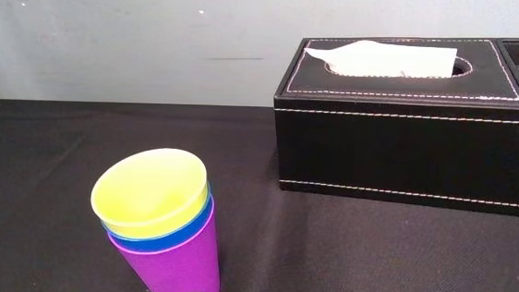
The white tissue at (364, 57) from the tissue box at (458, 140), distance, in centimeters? ~10.0 cm
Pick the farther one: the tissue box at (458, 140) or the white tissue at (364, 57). The white tissue
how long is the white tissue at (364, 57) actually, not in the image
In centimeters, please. ~10.7 cm
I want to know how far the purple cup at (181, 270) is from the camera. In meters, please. ~0.208 m
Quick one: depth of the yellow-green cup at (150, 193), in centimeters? ~23.2 cm
